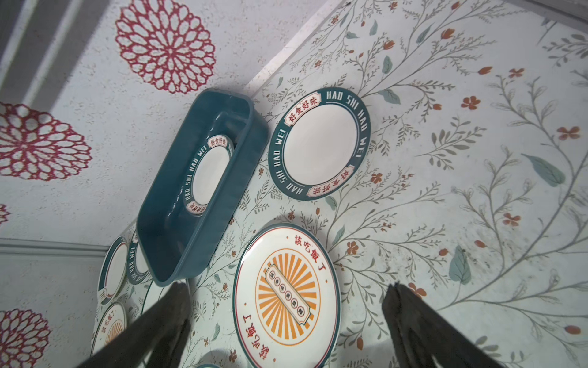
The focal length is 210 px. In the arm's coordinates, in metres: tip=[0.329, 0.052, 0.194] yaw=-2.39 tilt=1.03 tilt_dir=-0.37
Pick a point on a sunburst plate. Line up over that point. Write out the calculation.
Sunburst plate: pixel (286, 293)
Spot straight below the gripper: (385, 284)
Gap right in the picture ≈ -0.130 m
Gap up in the picture ≈ -0.012 m
Picture right, in the arm's axes = (cos(yaw), sin(yaw)) = (cos(-2.39), sin(-2.39)) = (-0.731, -0.683)
Picture up, in the arm's axes = (-sin(yaw), cos(yaw)) = (0.683, -0.731)
Move = gap right * picture right + gap up * picture up = -0.130 * (-0.731, -0.683) + (-0.012) * (0.683, -0.731) = (0.087, 0.098) m
Goal = tip + move = (0.329, 0.052) + (0.087, 0.098) = (0.416, 0.150) m
Distance to move = sqrt(0.087^2 + 0.098^2) = 0.131 m
Lined up before moving (within 0.02 m)? 0.131 >= 0.02, so no
